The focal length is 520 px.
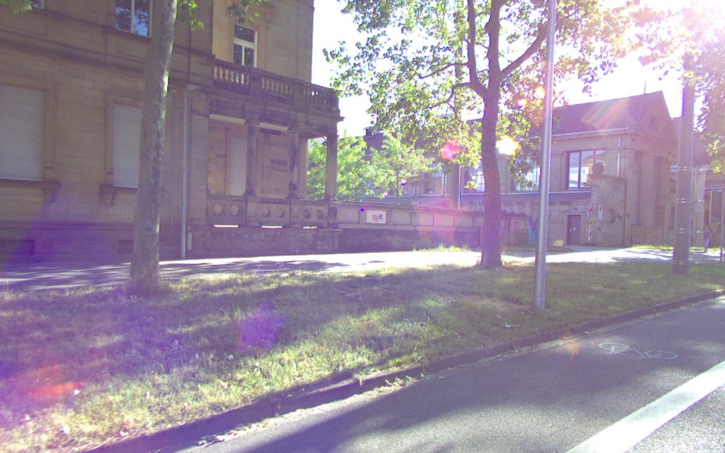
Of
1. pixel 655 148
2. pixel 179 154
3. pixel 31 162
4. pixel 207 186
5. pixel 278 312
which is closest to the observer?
pixel 278 312

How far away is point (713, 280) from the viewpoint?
1454 cm

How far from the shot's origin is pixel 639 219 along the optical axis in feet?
132

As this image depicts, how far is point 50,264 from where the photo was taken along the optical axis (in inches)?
422

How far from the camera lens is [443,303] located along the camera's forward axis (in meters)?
8.60

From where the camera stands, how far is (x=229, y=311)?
7.00 metres

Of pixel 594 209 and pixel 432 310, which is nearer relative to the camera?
pixel 432 310

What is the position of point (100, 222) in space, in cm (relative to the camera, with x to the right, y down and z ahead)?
(-646, -9, 1232)

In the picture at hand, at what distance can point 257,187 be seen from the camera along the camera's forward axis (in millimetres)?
18016

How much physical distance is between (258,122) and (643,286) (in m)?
12.4

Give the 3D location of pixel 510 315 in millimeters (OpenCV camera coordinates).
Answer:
(2017, 1173, 7376)

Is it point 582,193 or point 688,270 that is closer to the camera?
point 688,270

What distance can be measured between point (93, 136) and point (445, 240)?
15.0 m

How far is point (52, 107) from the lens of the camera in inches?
455

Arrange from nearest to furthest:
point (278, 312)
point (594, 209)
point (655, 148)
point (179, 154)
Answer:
point (278, 312) < point (179, 154) < point (594, 209) < point (655, 148)

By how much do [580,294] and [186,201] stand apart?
9.85m

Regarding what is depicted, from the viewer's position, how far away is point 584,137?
39962 mm

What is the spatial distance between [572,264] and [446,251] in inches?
187

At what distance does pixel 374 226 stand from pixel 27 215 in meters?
11.8

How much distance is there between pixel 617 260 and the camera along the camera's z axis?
63.1 ft

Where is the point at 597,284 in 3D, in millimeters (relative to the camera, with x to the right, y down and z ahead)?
(5232, 1268, 12262)

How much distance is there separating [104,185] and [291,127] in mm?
6424

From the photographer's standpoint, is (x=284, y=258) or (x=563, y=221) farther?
(x=563, y=221)
